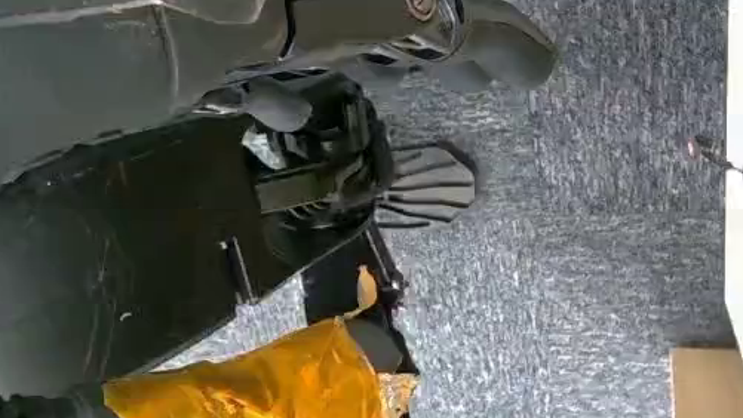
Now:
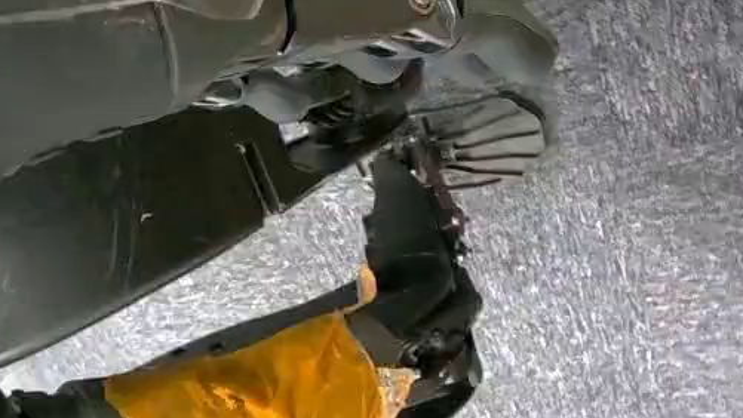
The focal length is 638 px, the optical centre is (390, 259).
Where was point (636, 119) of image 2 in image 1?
[562, 184]
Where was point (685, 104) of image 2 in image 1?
[606, 177]
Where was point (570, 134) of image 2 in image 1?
[499, 189]
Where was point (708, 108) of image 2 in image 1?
[626, 184]
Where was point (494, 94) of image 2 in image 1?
[432, 142]
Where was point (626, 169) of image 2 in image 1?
[547, 228]
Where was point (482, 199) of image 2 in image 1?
[408, 239]
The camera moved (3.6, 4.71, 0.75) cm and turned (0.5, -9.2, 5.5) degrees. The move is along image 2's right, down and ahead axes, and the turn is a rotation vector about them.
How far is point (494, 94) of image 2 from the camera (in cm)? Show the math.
Same point in image 1: (432, 142)
Lens distortion: small
Corrected for the turn = (432, 142) rotated by (-0.5, 9.2, -5.5) degrees = (525, 137)
Parallax in y = 137 − 94 = 43 px
Pixels from centre = 137 − 259 = -122 px
Depth = (focal length × move down − pixels from centre × move ahead) / parallax = (638 × 4.71 − (-122) × 0.75) / 43 = (3004.98 − (-91.5)) / 43 = 3096.48 / 43 = 72.0 cm
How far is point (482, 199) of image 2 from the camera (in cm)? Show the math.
Same point in image 1: (408, 239)
Lens distortion: small
Corrected for the turn = (408, 239) rotated by (-0.5, 9.2, -5.5) degrees = (510, 238)
Parallax in y = 238 − 199 = 39 px
Pixels from centre = 238 − 259 = -21 px
Depth = (focal length × move down − pixels from centre × move ahead) / parallax = (638 × 4.71 − (-21) × 0.75) / 39 = (3004.98 − (-15.75)) / 39 = 3020.73 / 39 = 77.5 cm
